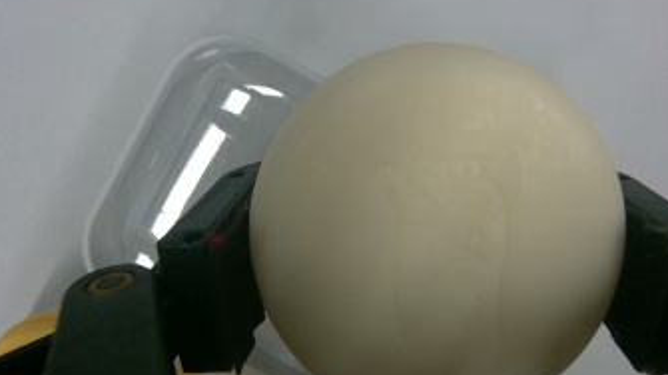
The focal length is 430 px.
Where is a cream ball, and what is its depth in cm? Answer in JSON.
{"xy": [437, 208], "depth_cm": 6.9}
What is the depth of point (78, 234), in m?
0.160
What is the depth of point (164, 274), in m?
0.069
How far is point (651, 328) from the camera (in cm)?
7.1
